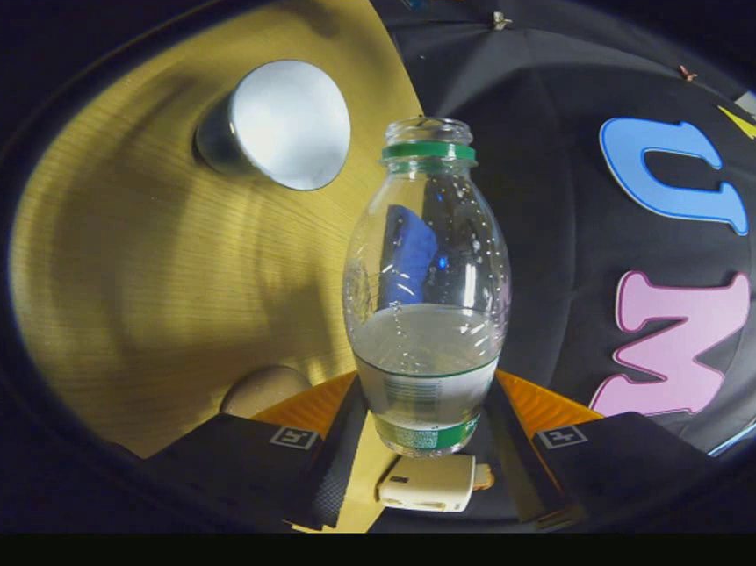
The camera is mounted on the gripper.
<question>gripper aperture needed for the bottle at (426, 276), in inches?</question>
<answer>2.4 inches or so.</answer>
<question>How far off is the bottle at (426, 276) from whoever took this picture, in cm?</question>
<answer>It's roughly 9.1 centimeters from the lens.</answer>
